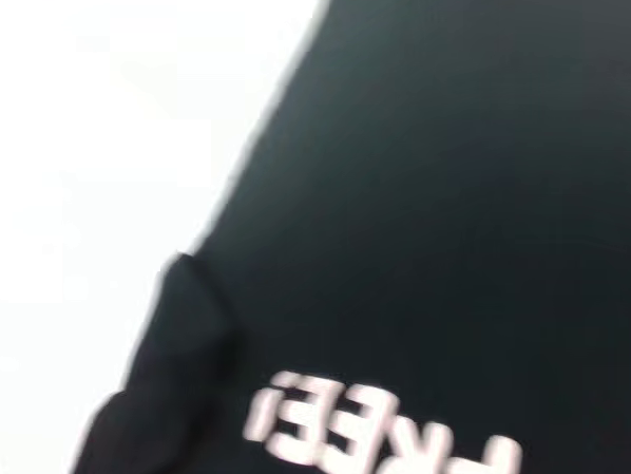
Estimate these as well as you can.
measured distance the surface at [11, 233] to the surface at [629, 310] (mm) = 714
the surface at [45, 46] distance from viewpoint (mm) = 806
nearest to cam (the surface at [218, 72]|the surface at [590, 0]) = surface at [590, 0]
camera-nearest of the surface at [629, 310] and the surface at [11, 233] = surface at [629, 310]
